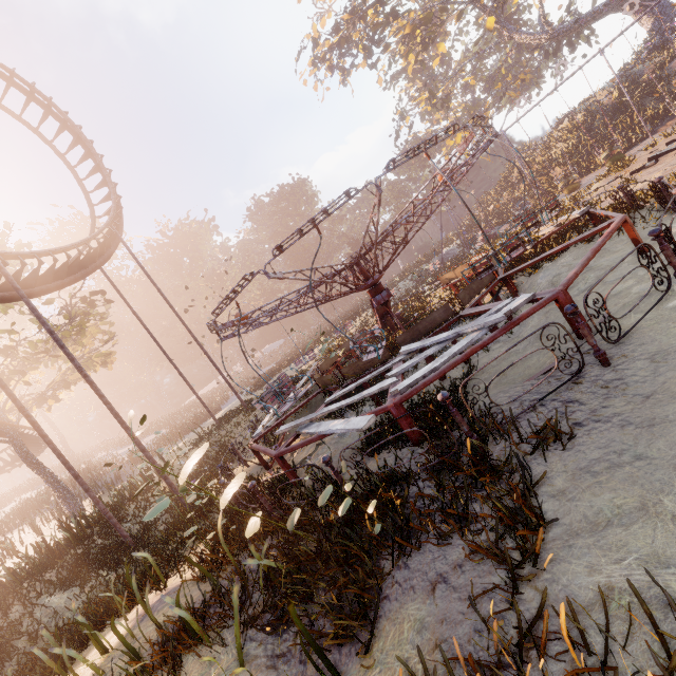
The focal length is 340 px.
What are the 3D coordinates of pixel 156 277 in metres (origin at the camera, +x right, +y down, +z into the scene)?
(-34.17, -11.46, 63.75)

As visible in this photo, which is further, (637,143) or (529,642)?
(637,143)

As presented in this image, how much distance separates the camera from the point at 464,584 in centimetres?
302

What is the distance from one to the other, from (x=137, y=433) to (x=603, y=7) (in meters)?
41.7

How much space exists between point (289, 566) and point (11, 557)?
867 inches

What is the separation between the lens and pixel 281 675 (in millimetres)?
3793

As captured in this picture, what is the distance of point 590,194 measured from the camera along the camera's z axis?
17.0 meters

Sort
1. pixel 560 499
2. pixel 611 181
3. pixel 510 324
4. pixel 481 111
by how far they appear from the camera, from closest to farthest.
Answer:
pixel 560 499 → pixel 510 324 → pixel 611 181 → pixel 481 111

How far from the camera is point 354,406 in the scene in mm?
9062

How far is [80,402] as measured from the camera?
72.1 m

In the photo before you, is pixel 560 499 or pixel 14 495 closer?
pixel 560 499

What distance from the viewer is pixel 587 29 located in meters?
30.8

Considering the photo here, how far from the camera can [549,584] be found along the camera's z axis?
257cm

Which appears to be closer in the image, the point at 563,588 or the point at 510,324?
the point at 563,588

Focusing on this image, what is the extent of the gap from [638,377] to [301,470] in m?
6.56

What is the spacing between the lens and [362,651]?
3271 millimetres

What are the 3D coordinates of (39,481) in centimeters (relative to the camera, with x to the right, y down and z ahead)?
(-3735, 1792, 4231)

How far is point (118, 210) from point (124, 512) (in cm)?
1531

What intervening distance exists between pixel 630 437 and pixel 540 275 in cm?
703

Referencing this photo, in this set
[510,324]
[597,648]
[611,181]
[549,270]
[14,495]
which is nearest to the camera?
[597,648]

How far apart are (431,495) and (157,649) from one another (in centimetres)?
488

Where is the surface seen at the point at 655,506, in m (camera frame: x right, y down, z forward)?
(2.45, 1.30, 2.61)

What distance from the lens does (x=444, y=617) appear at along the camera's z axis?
2.88m
